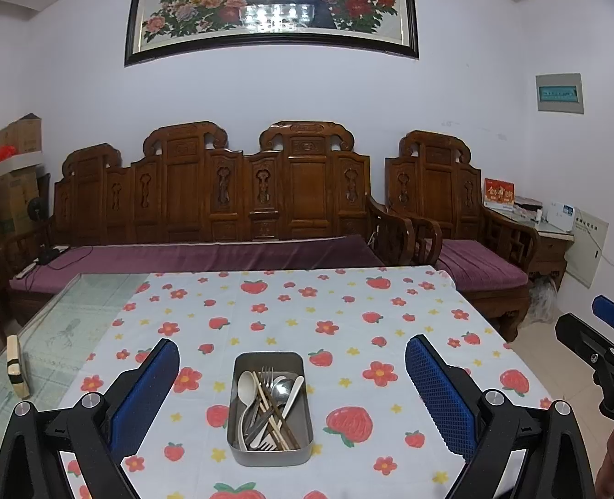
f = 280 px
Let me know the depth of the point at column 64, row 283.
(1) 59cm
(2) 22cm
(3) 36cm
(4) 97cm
(4) 97cm
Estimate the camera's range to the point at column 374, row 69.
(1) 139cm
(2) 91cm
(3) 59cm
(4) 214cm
(1) 139cm
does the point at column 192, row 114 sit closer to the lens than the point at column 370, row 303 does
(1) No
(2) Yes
(1) No
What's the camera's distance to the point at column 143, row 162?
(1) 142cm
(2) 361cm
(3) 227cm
(1) 142cm
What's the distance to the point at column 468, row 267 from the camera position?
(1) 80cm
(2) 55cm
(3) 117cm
(3) 117cm
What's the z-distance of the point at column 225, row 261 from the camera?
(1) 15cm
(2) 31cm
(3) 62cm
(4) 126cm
(4) 126cm
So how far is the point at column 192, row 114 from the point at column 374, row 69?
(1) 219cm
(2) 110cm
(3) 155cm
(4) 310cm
(2) 110cm
